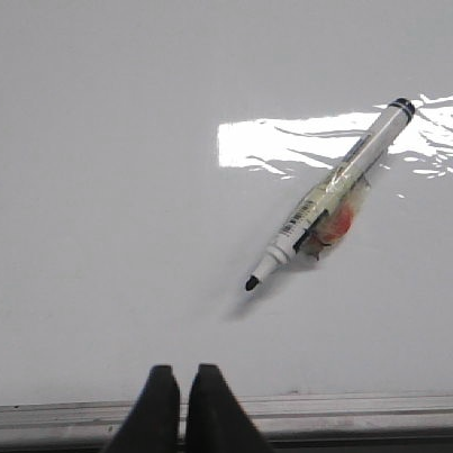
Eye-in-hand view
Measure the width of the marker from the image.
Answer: 1.6 centimetres
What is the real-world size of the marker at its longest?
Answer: 13.4 centimetres
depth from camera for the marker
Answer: 28.7 centimetres
